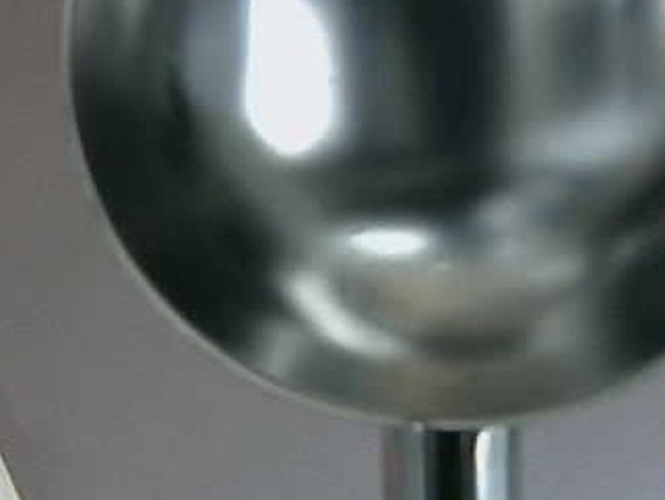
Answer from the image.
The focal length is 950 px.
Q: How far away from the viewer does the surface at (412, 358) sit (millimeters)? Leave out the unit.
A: 120
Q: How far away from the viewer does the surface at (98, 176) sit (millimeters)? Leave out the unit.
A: 120
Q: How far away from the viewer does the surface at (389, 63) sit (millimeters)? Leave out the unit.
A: 122
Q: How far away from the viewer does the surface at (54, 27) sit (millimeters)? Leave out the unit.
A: 325
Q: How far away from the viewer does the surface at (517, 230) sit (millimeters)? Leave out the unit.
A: 122
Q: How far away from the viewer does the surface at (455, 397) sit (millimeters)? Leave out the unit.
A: 117
